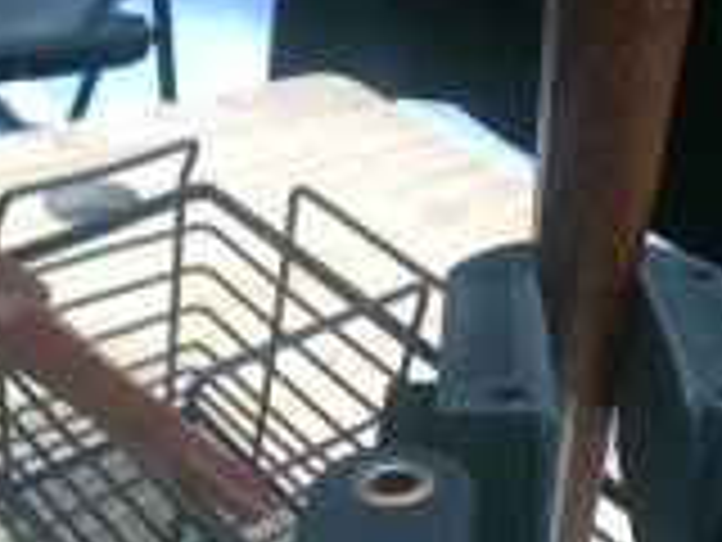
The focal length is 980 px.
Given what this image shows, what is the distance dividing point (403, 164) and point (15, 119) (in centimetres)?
126.8

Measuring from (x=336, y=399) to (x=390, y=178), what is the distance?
0.213 m

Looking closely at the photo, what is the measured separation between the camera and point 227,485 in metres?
0.218

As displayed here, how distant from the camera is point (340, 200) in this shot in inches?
23.18

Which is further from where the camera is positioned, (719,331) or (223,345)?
(223,345)

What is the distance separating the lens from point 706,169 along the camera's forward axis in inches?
52.57

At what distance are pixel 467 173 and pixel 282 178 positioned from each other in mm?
123

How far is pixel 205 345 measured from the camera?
44.5 cm

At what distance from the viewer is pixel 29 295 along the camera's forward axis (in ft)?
0.535

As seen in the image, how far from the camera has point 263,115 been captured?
666mm

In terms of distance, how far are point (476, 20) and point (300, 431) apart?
117.8cm

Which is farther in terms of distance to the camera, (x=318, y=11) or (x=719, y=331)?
(x=318, y=11)

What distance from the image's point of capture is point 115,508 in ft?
1.229

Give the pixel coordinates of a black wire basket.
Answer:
(142, 237)

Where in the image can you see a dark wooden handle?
[615, 74]

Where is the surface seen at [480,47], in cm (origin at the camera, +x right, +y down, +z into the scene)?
(18.7, -34.2, 150.2)

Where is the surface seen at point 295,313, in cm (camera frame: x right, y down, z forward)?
(-3.0, 2.2, 49.4)

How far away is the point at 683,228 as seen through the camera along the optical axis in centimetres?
138.4
